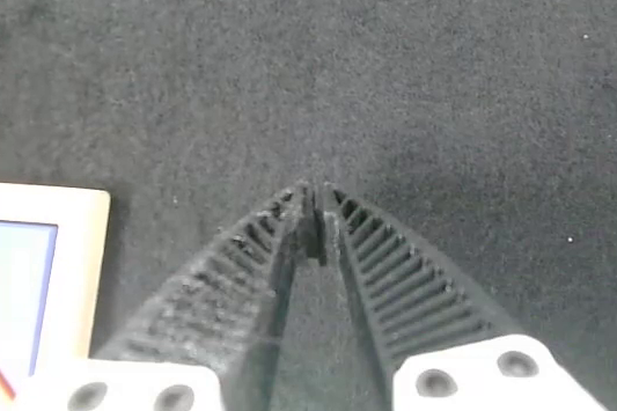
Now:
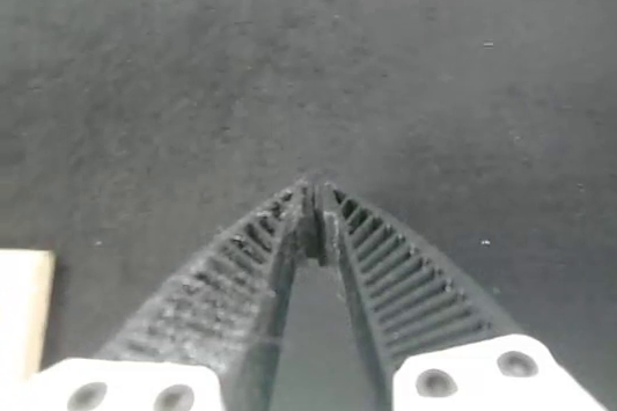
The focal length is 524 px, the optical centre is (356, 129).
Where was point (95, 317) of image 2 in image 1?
[151, 257]
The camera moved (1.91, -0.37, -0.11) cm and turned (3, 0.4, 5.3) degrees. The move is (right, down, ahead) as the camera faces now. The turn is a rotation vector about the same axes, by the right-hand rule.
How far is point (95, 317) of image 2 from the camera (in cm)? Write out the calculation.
Match in image 1: (151, 257)
Lens distortion: small
With the camera's turn undone = (151, 257) rotated by (-3, -0.4, -5.3) degrees = (158, 306)
Shift in x = 158 − 95 = 63 px
Pixels from centre = 158 − 356 = -198 px
Depth = (focal length × move right − pixels from centre × move ahead) ÷ shift = (524 × 1.91 − (-198) × (-0.11)) ÷ 63 = (1000.84 − 21.78) ÷ 63 = 979.06 ÷ 63 = 15.5 cm
